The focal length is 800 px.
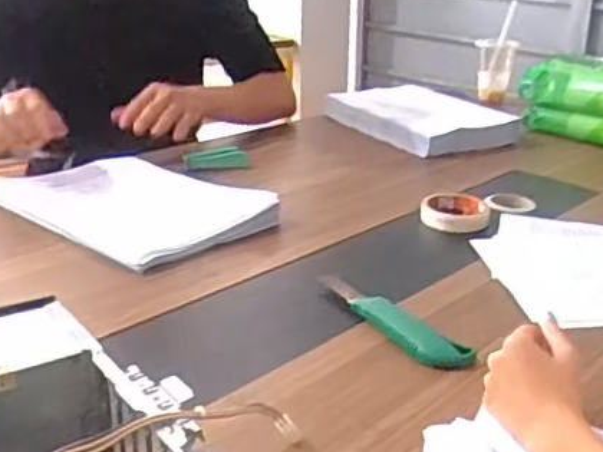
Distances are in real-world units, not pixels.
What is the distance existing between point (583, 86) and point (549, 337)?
41.48 inches

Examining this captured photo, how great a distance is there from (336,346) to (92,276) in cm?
28.4

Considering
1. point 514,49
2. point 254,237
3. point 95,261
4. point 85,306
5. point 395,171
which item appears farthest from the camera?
point 514,49

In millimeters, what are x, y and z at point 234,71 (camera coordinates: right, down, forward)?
(-128, -302, 1603)

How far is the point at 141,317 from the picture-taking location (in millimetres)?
767

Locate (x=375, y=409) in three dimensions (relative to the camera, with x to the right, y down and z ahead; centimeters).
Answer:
(5.9, 14.6, 62.9)

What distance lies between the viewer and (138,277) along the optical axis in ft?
2.837

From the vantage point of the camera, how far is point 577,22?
2.699 metres

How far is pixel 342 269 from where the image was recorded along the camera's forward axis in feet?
3.662

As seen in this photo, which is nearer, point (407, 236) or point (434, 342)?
point (434, 342)

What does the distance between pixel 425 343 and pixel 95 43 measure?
106.5 centimetres

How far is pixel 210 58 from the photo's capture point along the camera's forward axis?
5.248ft

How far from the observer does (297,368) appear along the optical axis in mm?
690

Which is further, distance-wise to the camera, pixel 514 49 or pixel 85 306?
pixel 514 49

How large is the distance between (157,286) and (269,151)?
68.6 centimetres

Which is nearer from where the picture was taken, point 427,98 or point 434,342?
point 434,342

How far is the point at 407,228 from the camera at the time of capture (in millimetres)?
1081

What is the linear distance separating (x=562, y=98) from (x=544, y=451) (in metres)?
1.160

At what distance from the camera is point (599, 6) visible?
265.6cm

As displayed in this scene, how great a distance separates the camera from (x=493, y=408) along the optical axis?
1.933 ft

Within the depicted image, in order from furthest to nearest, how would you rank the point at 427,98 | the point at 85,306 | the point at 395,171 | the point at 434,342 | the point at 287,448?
1. the point at 427,98
2. the point at 395,171
3. the point at 85,306
4. the point at 434,342
5. the point at 287,448

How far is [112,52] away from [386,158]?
0.563 m

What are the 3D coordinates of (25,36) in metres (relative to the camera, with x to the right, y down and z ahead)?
(-0.484, -0.333, 1.486)
